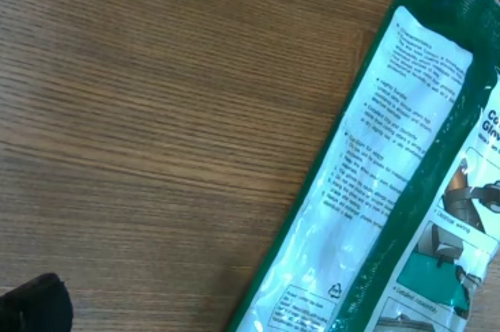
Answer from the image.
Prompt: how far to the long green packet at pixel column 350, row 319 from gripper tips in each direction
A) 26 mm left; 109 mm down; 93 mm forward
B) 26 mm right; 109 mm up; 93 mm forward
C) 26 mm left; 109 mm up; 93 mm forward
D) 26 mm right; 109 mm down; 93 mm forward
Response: D) 26 mm right; 109 mm down; 93 mm forward

